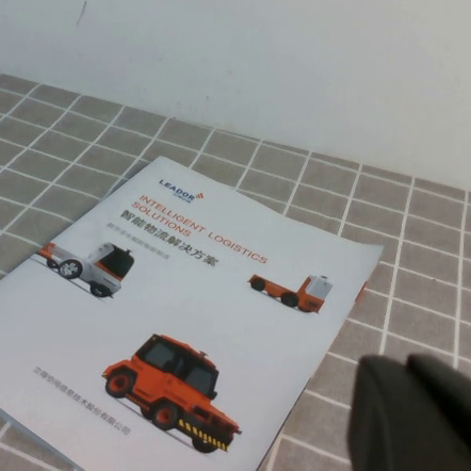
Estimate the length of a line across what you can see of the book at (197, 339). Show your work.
Actual span ≈ 21.9 cm
Edge pixels: (42, 246), (296, 398)
Apparent span = sqrt((296 - 42)^2 + (398 - 246)^2) = 296 px
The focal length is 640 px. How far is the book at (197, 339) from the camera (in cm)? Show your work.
Depth = focal length * actual span / apparent span = 640 * 21.9 / 296 = 47.4 cm
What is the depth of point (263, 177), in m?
0.62
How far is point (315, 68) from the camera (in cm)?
60.7
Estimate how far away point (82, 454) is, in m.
0.37
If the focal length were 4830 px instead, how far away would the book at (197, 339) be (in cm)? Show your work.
Depth = focal length * actual span / apparent span = 4830 * 21.9 / 296 = 357.4 cm
